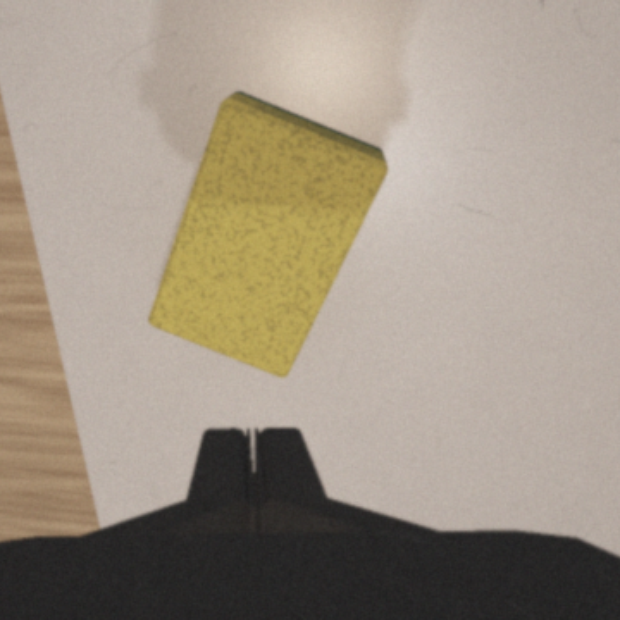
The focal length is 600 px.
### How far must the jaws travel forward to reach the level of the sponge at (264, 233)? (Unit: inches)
5 in

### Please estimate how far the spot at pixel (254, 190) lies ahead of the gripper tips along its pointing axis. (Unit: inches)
4 in

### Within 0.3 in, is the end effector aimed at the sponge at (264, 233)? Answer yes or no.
No

